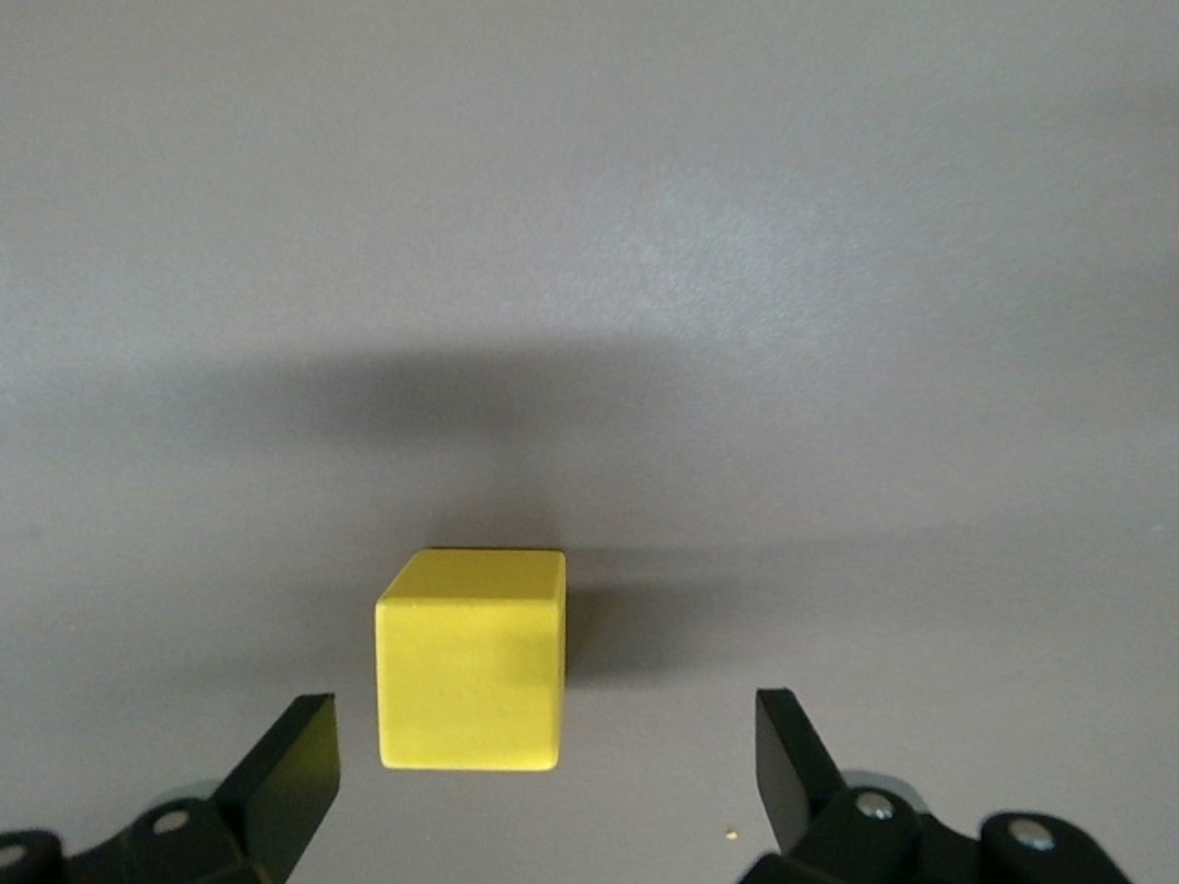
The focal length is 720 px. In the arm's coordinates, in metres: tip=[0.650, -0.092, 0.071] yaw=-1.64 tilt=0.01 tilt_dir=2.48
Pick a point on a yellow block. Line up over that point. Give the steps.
Yellow block: at (468, 617)
Going straight down, the gripper lands at: (553, 651)
Offset right in the picture: about -0.023 m
Offset up in the picture: about 0.009 m
Picture right, in the arm's axes = (cos(yaw), sin(yaw)) = (cos(-1.64), sin(-1.64)) = (-0.069, -0.998)
Picture up, in the arm's axes = (-sin(yaw), cos(yaw)) = (0.998, -0.069)
Move = offset right * picture right + offset up * picture up = -0.023 * (-0.069, -0.998) + 0.009 * (0.998, -0.069) = (0.011, 0.022) m
Goal = tip + move = (0.650, -0.092) + (0.011, 0.022) = (0.661, -0.070) m
Length of the move = sqrt(0.011^2 + 0.022^2) = 0.025 m
Already lined up (within 0.02 m)? 0.025 >= 0.02, so no
